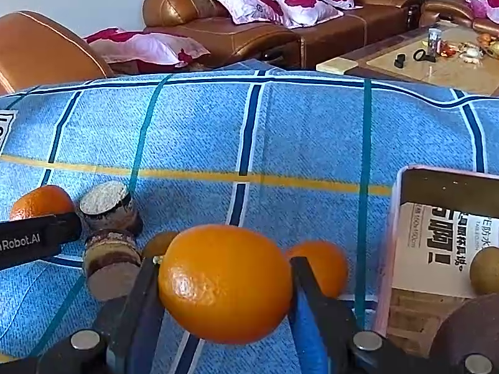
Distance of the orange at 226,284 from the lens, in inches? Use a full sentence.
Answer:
Seen from the camera, the orange at 226,284 lies at a depth of 3.8 in.
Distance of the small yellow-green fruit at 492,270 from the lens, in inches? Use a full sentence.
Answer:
Seen from the camera, the small yellow-green fruit at 492,270 lies at a depth of 6.0 in.
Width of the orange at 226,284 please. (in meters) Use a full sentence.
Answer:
Measured across, the orange at 226,284 comes to 0.038 m.
